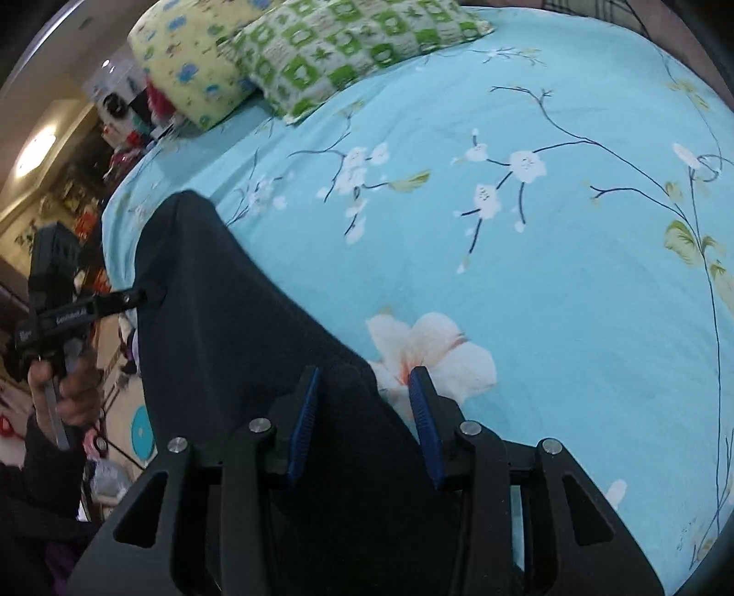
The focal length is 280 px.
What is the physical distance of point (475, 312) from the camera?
0.390 feet

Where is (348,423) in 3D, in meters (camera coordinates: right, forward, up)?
(-0.007, 0.110, -0.051)

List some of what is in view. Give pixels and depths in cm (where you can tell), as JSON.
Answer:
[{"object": "cluttered floor", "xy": [137, 431]}, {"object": "pants", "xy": [220, 330], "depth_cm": 13.8}, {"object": "sheet", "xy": [550, 298], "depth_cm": 10.7}]

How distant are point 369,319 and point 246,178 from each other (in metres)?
0.232

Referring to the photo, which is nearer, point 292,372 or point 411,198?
point 292,372

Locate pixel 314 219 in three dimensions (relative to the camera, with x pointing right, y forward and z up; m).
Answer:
(-0.035, 0.186, 0.056)

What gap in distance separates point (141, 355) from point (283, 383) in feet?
0.482

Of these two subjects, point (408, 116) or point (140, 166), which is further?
point (140, 166)

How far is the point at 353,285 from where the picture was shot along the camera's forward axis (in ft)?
0.489

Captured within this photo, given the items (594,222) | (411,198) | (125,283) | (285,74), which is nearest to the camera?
(594,222)

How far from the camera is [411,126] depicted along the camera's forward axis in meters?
0.198

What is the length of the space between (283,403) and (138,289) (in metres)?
0.193

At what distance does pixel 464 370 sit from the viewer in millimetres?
110

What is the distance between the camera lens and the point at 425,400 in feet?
0.295

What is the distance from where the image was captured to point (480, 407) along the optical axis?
10.0 cm

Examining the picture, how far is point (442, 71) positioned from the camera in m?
0.227

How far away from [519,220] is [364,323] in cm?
9.8

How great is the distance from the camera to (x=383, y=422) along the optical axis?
0.109m
